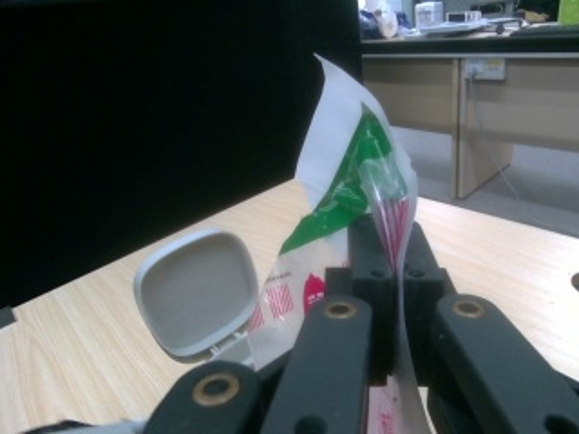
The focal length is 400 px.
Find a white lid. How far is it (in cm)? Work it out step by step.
Pixel: (196, 286)
Edges: (145, 319), (252, 265)
Size in the image = sqrt((252 - 145)^2 + (319 - 265)^2) = 120 px
True size ≈ 7.4 cm
Distance from the camera = focal length * true size / size in the image = 400 * 7.4 / 120 = 24.7 cm
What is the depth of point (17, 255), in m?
0.797
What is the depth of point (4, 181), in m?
0.755
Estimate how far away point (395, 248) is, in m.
0.090
